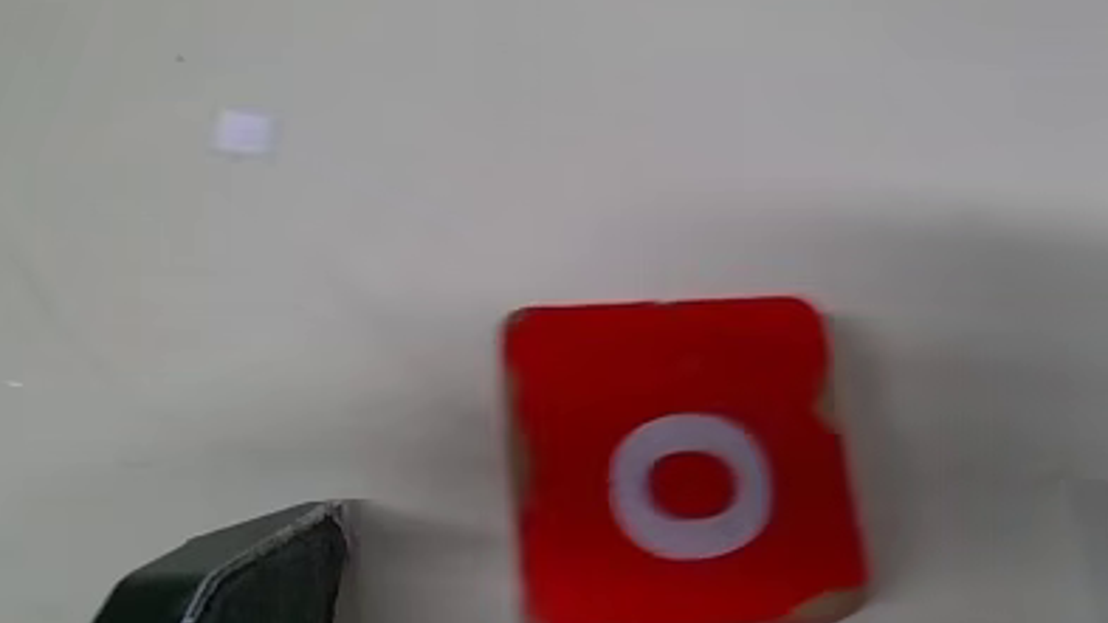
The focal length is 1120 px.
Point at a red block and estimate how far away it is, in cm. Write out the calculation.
Position in the image: (675, 443)
Edge pixels: (513, 481), (842, 452)
Span in the image = √((842 - 513)² + (481 - 452)²) = 330 px
Real span ≈ 3.0 cm
Distance from the camera = focal length × real span / span in the image = 1120 × 3.0 / 330 = 10.2 cm
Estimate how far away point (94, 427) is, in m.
0.104
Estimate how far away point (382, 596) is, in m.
0.101
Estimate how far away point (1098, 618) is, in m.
0.105
